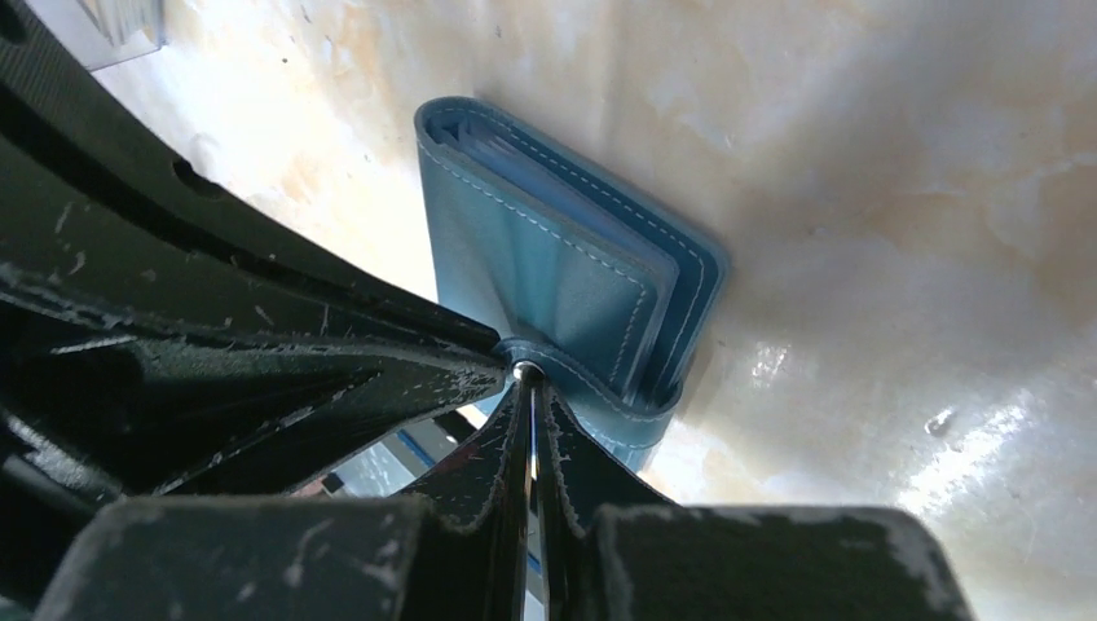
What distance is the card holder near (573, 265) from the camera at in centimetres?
The camera is 11.4 centimetres from the card holder near (573, 265).
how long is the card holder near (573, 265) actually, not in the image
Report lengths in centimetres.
7.4 centimetres.
